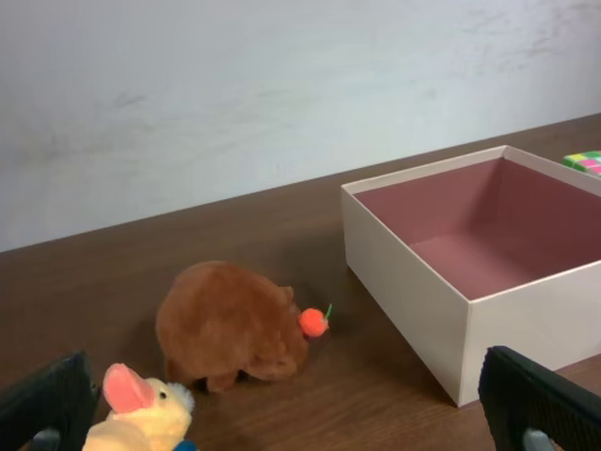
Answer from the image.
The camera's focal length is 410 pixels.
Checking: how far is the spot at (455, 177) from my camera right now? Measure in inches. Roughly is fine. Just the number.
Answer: 17
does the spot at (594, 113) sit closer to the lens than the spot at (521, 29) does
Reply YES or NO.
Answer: NO
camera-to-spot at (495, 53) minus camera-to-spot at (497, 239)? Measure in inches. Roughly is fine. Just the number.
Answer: 8
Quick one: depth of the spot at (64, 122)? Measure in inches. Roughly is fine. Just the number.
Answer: 20
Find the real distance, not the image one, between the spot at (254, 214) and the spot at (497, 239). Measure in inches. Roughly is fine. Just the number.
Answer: 12
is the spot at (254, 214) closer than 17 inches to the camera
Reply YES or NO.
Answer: NO
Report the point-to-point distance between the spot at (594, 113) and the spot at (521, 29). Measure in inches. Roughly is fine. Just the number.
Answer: 10
